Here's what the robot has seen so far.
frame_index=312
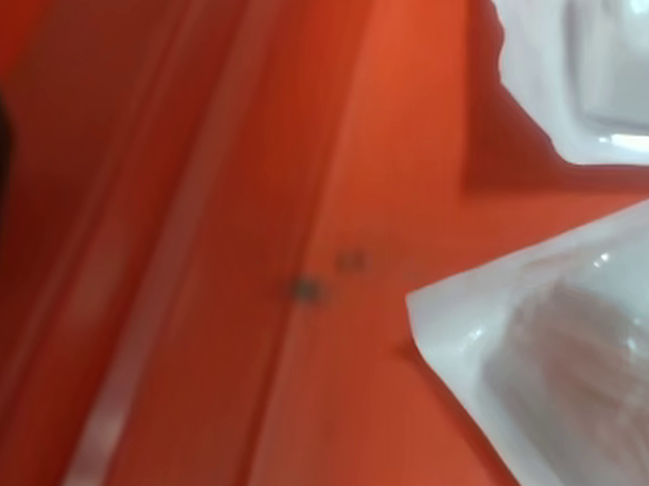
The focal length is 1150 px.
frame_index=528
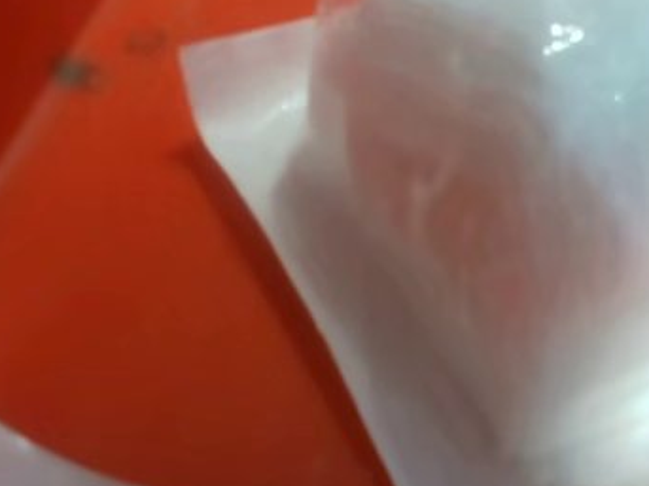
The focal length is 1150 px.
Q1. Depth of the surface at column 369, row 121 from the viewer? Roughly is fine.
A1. The camera is 110 mm from the surface at column 369, row 121.

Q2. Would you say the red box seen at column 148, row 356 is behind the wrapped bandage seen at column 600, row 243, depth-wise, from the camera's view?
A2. yep

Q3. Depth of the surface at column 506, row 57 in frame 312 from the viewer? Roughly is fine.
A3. Depth: 211 mm.

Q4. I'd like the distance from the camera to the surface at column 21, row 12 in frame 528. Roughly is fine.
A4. It's about 138 mm away.

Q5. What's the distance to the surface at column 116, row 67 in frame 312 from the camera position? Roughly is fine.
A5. Its depth is about 123 mm.

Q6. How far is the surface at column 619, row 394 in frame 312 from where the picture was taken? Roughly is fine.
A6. About 157 mm from the camera.

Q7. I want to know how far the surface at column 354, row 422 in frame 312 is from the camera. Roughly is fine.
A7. Looks like 181 mm.

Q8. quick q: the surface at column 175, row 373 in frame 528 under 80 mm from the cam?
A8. nope

